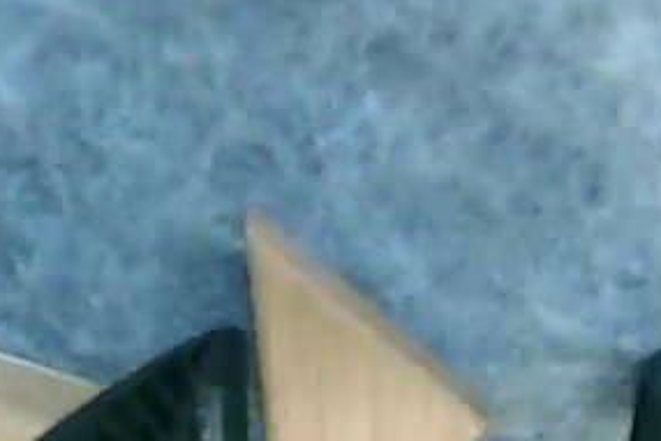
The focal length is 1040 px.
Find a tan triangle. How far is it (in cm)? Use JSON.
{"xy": [368, 419], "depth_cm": 11.3}
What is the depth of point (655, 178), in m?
0.114
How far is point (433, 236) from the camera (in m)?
0.116
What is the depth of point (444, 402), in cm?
11.5
